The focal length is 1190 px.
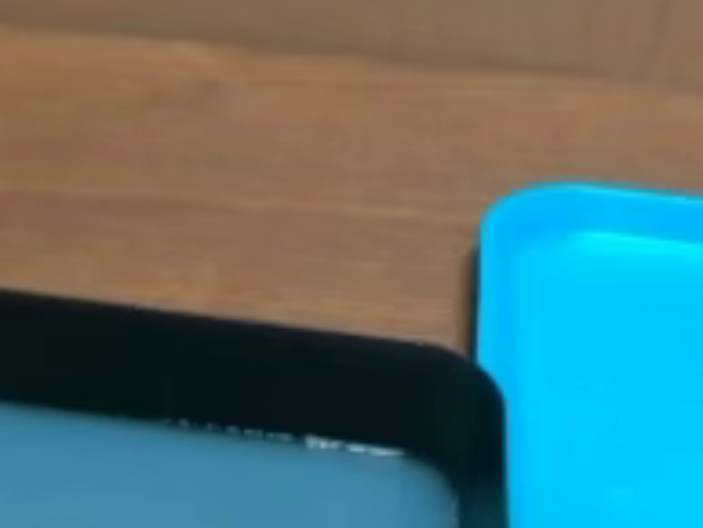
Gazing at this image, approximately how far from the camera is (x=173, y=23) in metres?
0.618

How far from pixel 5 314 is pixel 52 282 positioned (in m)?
0.081

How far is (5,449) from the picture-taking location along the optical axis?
1.105 feet

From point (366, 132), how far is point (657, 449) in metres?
0.226

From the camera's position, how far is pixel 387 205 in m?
0.488

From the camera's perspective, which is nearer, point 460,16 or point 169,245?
point 169,245

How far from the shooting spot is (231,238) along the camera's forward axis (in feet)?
1.493

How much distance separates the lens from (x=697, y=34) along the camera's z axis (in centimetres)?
61.7

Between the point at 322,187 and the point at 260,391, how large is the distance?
6.58 inches

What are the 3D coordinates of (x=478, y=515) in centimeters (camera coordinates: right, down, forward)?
(3.4, 6.6, 31.8)

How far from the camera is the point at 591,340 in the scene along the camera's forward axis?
415 millimetres

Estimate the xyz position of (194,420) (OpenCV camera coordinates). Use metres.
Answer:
(-0.046, 0.046, 0.351)

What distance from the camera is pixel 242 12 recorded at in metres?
0.615

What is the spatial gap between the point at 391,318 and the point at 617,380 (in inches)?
3.16

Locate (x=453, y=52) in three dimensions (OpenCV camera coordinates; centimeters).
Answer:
(5.4, -11.2, 62.4)

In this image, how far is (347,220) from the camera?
1.554 ft

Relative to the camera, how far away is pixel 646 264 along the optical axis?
1.509 feet

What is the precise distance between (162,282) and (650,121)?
0.275 meters

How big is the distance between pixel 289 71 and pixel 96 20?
0.112 meters
